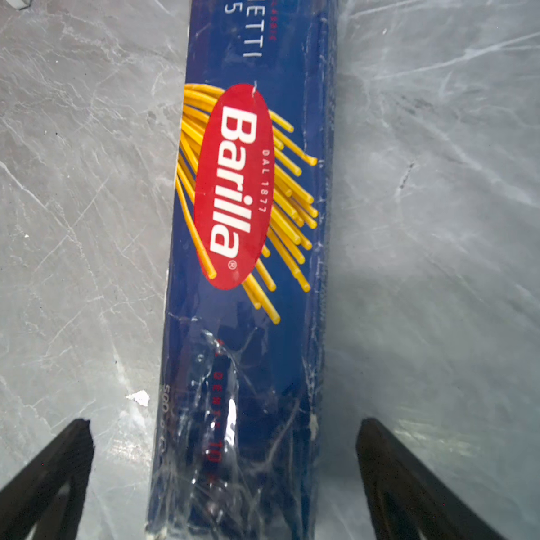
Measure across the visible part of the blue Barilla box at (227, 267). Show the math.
Physical size ≈ 6.3 cm
Opposite edges: (169, 265), (326, 273)
Size in the image = √((326 - 169)² + (273 - 265)²) = 157 px
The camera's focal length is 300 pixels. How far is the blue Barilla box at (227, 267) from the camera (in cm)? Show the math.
Depth = focal length × physical size / size in the image = 300 × 6.3 / 157 = 12.0 cm
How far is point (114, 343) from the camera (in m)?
0.173
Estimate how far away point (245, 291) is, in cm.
11.4
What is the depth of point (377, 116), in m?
0.154
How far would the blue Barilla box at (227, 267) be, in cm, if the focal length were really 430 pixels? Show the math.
Depth = focal length × physical size / size in the image = 430 × 6.3 / 157 = 17.3 cm
